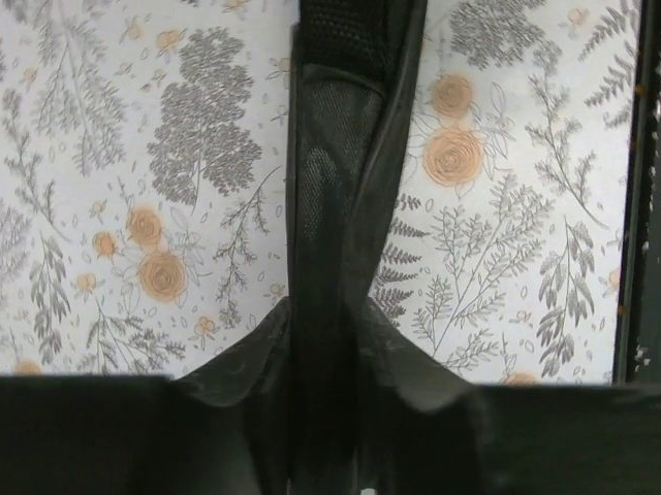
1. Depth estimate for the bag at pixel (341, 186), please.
Approximately 128mm.
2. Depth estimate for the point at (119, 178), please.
Approximately 349mm.
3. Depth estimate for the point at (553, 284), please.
Approximately 303mm.
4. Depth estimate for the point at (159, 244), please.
Approximately 349mm.
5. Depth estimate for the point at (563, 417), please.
Approximately 32mm.
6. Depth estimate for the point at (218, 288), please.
Approximately 345mm.
